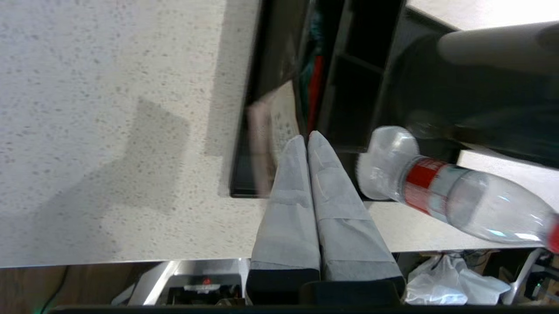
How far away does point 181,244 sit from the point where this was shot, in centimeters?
30.9
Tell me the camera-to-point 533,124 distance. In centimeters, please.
24.7
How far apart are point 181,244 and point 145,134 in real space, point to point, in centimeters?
12.6
